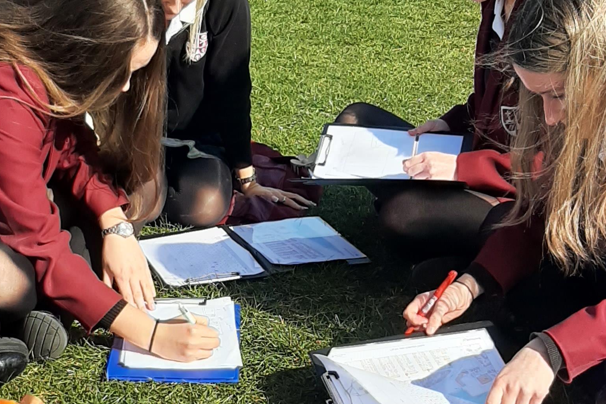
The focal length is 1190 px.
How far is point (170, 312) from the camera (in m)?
2.243
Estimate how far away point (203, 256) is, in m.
2.694
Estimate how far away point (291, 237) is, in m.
2.730
